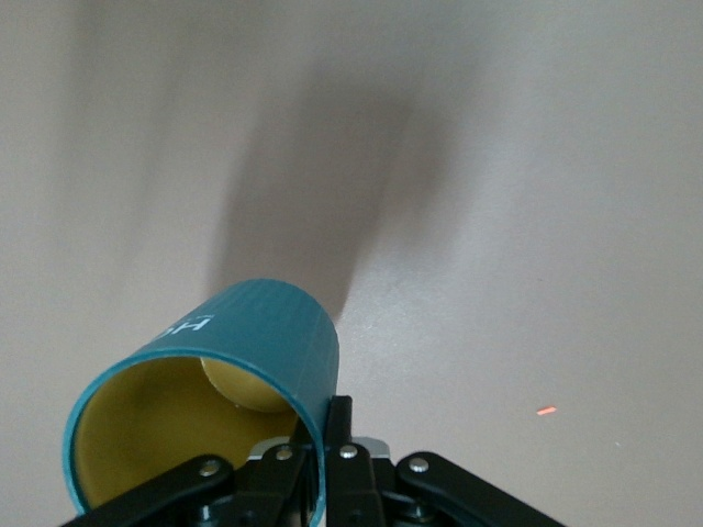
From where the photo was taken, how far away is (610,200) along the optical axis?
236 mm

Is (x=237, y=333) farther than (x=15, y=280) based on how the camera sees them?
No

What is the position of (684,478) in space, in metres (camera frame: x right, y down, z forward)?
(0.211, 0.136, 0.270)

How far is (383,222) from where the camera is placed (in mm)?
248

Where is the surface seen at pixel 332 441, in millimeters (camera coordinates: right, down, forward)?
(-6, 52, 125)

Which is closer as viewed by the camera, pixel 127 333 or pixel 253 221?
pixel 253 221

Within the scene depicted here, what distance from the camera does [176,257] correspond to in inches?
10.27

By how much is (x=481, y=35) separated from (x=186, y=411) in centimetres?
23.6

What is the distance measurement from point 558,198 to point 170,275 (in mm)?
235

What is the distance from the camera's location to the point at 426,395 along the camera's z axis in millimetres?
270

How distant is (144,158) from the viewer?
0.815ft

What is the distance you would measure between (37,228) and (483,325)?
0.926 ft

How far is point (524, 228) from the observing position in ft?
0.796

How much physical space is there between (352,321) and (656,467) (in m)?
0.217

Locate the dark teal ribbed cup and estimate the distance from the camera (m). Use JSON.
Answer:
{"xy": [237, 336], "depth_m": 0.136}

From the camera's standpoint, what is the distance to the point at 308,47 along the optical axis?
22.9cm

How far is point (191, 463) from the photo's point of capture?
11.0 centimetres

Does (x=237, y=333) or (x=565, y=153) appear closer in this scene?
(x=237, y=333)
